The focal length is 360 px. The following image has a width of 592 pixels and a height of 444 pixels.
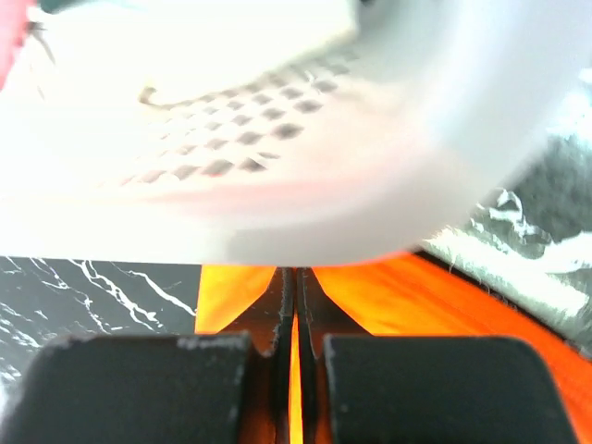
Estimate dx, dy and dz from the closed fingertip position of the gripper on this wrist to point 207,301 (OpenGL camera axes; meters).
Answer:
(-0.059, -0.030, -0.089)

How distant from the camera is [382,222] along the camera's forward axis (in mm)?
50

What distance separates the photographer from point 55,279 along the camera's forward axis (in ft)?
1.111

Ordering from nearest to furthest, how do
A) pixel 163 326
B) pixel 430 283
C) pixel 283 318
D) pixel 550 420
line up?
1. pixel 550 420
2. pixel 283 318
3. pixel 430 283
4. pixel 163 326

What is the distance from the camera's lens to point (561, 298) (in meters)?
0.151

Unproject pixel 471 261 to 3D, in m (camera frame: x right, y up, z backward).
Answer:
(0.076, -0.016, -0.160)

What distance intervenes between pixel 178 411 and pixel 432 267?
15.3 centimetres

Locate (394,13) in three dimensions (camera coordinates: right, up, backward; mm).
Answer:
(32, 71, -119)

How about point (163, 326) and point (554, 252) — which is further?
point (163, 326)

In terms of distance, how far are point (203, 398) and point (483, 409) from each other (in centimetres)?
2.4

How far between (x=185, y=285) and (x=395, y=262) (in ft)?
0.507

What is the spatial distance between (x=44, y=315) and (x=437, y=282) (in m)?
0.414

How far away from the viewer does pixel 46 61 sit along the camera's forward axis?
15.0 cm

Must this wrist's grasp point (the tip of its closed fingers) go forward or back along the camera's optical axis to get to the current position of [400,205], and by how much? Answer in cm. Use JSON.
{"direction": "back", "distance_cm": 10.1}

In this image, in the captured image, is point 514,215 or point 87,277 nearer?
point 514,215

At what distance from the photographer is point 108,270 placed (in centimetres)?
29.1

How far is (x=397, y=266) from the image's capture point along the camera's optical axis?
0.170m

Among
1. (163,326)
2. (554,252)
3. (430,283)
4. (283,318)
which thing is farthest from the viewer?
(163,326)

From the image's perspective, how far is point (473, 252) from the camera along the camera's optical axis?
15.8cm

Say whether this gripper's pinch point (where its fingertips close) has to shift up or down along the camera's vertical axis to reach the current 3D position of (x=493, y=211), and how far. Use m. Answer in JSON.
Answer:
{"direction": "up", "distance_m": 0.025}

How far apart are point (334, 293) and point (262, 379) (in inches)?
5.61

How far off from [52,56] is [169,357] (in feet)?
0.550

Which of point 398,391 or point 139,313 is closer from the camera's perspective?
point 398,391

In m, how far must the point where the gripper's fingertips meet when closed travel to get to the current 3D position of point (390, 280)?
0.052

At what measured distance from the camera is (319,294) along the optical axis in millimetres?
109

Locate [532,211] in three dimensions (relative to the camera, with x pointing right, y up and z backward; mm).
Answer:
(91, 6, -141)

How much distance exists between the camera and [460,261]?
6.40 inches
